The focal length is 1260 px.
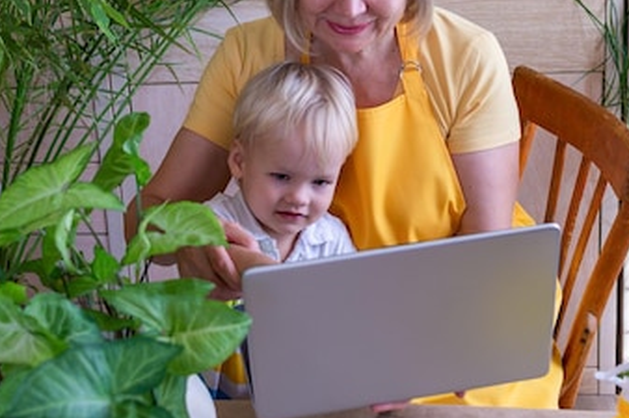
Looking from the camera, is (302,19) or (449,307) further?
(302,19)

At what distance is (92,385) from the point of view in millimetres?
842

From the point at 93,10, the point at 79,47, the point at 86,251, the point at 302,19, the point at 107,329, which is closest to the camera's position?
the point at 107,329

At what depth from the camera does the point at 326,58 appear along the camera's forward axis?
6.54ft

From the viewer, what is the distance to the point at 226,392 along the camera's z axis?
1745 mm

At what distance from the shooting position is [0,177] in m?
2.77

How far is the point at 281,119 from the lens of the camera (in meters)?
1.74

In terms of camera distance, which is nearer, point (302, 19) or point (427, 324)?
point (427, 324)

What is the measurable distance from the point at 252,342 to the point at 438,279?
7.3 inches

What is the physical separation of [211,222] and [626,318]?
1909 mm

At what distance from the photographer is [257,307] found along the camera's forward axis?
1166mm

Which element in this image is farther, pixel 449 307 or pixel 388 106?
pixel 388 106

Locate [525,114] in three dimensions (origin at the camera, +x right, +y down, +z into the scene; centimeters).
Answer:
(35, -16, 209)

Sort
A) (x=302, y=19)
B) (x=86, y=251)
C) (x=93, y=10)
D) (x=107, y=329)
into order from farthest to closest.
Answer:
(x=86, y=251) → (x=302, y=19) → (x=93, y=10) → (x=107, y=329)

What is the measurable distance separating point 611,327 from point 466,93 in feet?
3.40

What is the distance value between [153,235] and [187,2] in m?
1.48

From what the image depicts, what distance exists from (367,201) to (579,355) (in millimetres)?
386

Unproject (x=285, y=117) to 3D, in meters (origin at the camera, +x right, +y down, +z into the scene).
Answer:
(-0.04, -0.13, 1.74)

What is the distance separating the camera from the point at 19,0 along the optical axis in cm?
164

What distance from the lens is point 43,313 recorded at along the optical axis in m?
0.92

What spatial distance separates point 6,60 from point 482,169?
898mm

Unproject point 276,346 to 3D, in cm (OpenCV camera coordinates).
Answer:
(-4, 13, 120)

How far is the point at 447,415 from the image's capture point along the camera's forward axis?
139 cm
